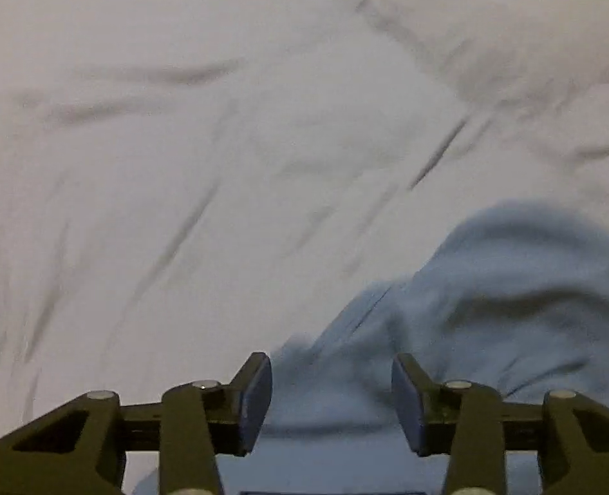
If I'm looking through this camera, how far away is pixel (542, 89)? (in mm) In camera coordinates, pixel (542, 89) has a depth of 548 mm.
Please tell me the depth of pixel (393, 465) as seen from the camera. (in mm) The distance between the lens and pixel (393, 465) is 277 mm.
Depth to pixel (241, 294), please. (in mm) Pixel (241, 294) is at a depth of 370 mm.
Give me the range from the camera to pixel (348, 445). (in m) The distance between the lens and pixel (348, 445) is 0.288 m.
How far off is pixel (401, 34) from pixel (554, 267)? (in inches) A string stretched from pixel (554, 267) to pixel (401, 34) would measure 15.9 in.
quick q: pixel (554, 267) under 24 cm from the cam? No.
